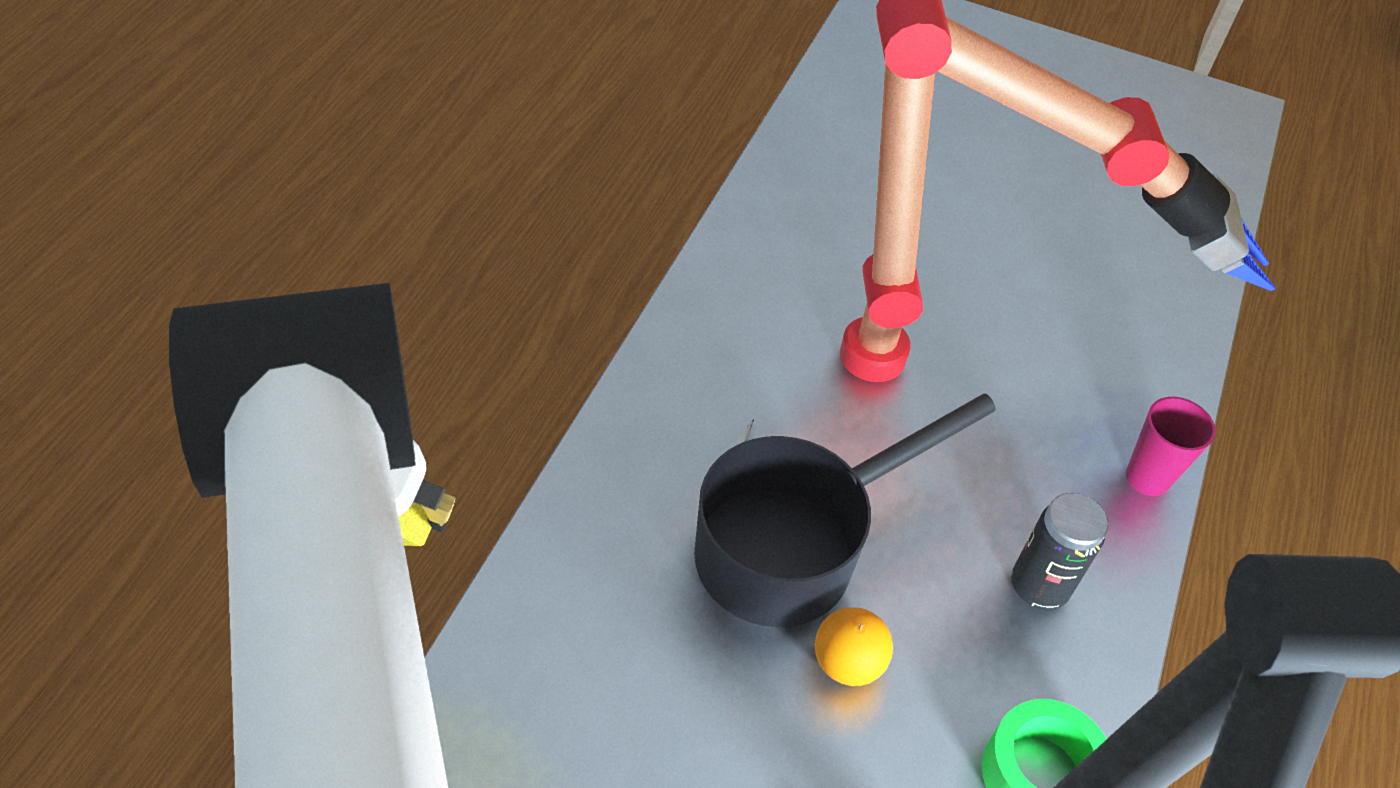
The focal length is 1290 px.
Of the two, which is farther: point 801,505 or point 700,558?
point 801,505

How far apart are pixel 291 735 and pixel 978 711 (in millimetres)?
891

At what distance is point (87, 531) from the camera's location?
89.37 inches

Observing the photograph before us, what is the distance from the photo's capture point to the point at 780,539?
4.426 feet

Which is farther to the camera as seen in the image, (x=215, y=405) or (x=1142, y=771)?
(x=1142, y=771)

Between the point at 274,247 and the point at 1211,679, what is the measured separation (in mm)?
2432

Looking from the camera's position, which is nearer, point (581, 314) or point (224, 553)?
point (224, 553)

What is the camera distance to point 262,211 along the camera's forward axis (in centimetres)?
278.6

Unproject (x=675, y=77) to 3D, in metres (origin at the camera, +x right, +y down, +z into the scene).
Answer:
(-0.060, -0.780, 3.182)

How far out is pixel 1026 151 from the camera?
1.776 meters

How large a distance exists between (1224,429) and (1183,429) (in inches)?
52.48

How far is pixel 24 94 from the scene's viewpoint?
295.4cm

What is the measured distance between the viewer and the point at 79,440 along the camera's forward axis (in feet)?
7.828

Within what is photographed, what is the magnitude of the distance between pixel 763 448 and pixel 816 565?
133 millimetres

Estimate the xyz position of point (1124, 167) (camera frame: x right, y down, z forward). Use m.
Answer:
(0.417, -0.222, 1.268)

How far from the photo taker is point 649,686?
4.065 ft

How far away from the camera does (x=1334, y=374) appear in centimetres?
274.4
